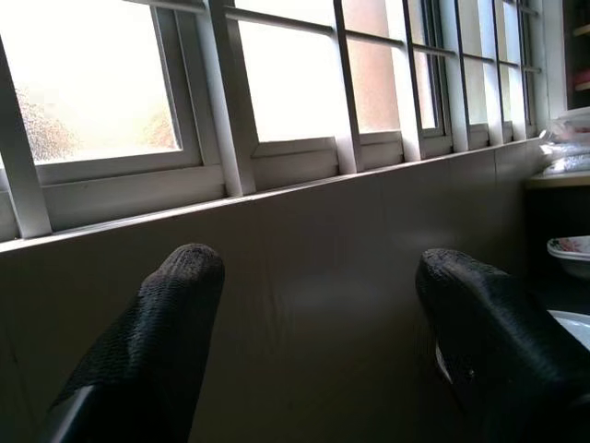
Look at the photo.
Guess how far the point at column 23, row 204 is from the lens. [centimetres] 26.9 cm or so.
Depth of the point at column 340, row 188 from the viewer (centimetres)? Somewhere near 41.7 cm.
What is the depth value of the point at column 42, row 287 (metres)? I'd say 0.231 m.
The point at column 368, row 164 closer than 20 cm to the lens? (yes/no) No
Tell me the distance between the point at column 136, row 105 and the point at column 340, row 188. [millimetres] Estimated: 225 mm.
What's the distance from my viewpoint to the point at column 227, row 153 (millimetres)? The point at column 227, row 153 sits about 403 mm away.
